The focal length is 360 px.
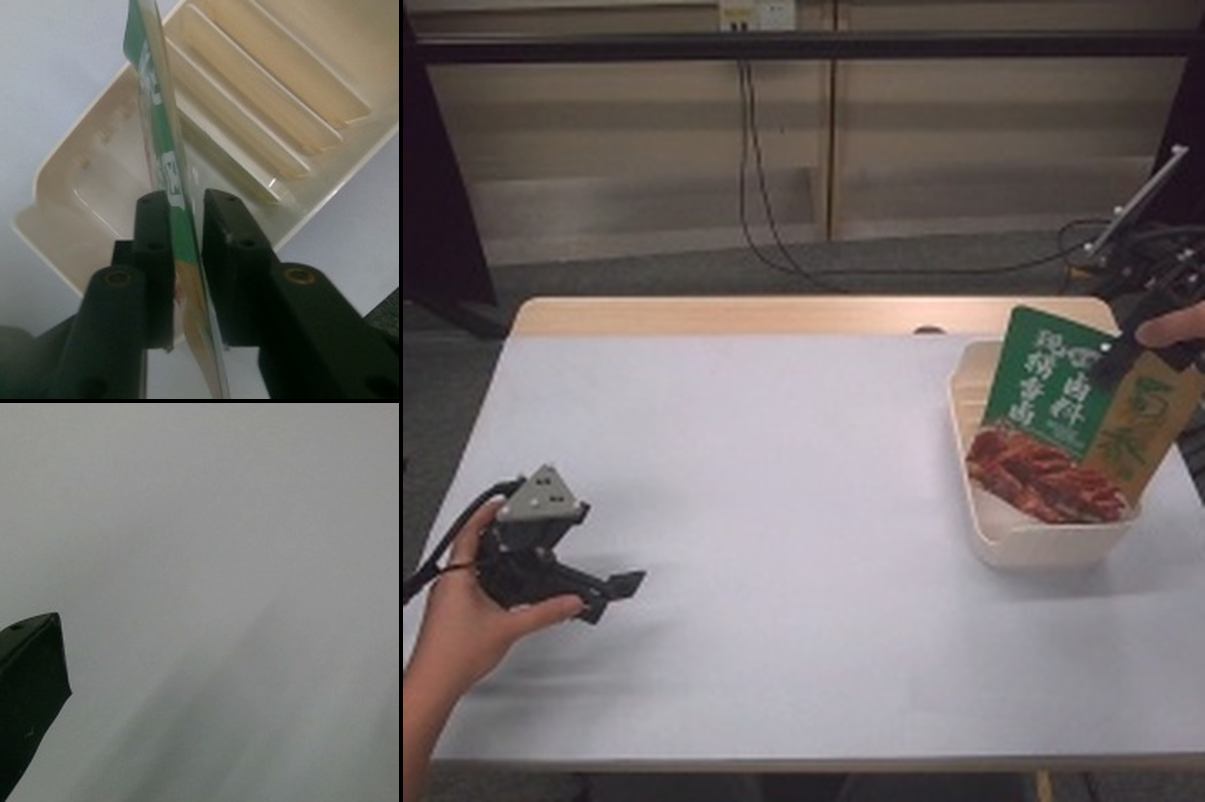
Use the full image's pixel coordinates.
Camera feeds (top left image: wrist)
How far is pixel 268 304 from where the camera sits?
0.075 metres

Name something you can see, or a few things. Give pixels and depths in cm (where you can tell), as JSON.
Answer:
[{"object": "ribbed tray", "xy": [268, 92], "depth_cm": 25.7}, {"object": "packet", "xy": [163, 125]}]

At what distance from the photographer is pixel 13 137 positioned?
0.286 m

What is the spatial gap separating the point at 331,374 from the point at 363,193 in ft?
0.872

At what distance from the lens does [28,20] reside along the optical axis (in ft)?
0.908

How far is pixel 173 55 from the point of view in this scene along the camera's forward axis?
0.825 feet

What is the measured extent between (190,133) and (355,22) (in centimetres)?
12.5

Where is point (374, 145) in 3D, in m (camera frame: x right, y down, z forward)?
(0.089, -0.028, 0.198)

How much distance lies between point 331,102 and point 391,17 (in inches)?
2.21

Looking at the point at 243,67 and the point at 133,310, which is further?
the point at 243,67

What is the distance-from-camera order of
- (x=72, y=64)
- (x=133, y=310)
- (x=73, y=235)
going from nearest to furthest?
(x=133, y=310) < (x=73, y=235) < (x=72, y=64)

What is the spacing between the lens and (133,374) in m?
0.050

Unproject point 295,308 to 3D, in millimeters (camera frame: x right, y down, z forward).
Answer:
(16, 19, 64)

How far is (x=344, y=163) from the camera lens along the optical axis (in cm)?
21.3

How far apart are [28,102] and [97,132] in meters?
0.067

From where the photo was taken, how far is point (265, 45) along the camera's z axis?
0.256 metres

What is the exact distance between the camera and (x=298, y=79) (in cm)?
25.7

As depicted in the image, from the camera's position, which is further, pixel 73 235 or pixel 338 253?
pixel 338 253
